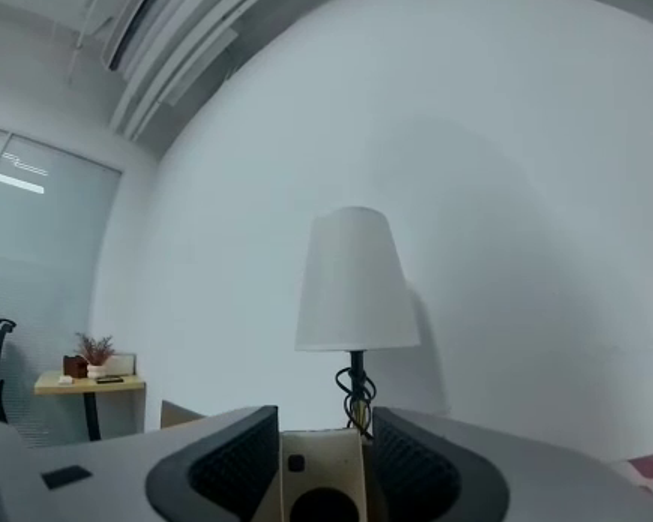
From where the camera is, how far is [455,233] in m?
0.346

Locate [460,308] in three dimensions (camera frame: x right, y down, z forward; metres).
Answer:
(0.203, 0.067, 0.311)

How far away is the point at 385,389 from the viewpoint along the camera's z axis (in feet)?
1.092

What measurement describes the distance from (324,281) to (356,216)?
3.45 inches

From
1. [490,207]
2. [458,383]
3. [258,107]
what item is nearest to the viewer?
[458,383]

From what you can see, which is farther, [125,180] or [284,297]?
[125,180]

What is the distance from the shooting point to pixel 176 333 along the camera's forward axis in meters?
0.796

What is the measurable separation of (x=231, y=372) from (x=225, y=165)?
79.1 cm

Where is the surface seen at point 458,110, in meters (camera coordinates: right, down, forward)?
(0.264, -0.314, 0.393)

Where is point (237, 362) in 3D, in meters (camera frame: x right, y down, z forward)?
(-0.241, 0.269, 0.547)

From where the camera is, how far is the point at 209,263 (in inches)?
29.42

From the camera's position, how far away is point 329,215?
0.945 feet

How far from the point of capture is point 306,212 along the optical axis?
1.770 ft

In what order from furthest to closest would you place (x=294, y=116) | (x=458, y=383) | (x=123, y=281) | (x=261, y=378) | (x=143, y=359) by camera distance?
(x=123, y=281) > (x=143, y=359) > (x=294, y=116) > (x=261, y=378) > (x=458, y=383)

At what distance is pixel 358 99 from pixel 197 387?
1011 mm

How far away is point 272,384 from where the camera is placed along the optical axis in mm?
464

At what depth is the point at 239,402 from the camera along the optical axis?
510mm

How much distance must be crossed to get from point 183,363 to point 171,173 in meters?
1.353

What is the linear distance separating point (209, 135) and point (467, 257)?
1.377 m

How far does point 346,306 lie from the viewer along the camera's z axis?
9.02 inches

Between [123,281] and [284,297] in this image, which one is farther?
[123,281]

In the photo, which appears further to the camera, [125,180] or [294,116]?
[125,180]

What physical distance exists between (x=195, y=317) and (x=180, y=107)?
6.719ft
